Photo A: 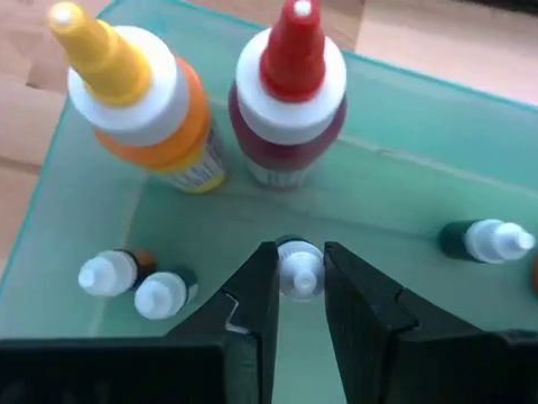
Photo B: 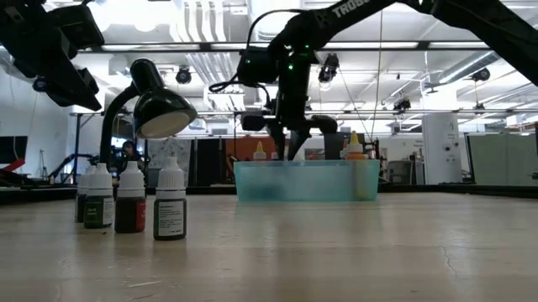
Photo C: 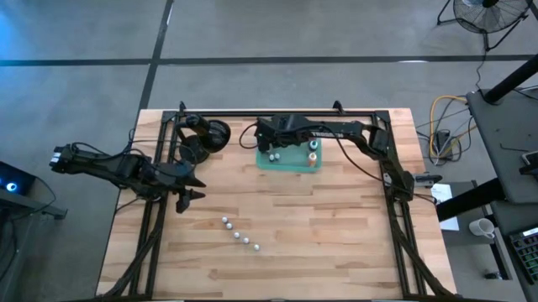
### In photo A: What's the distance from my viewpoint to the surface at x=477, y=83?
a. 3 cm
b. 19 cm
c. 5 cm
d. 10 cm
b. 19 cm

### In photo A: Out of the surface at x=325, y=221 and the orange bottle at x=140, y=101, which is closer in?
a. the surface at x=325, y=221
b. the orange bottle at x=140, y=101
b. the orange bottle at x=140, y=101

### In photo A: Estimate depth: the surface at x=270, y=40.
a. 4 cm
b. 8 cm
b. 8 cm

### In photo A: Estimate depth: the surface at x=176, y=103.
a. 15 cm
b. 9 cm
b. 9 cm

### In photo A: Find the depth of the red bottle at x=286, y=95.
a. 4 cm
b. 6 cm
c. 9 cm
c. 9 cm

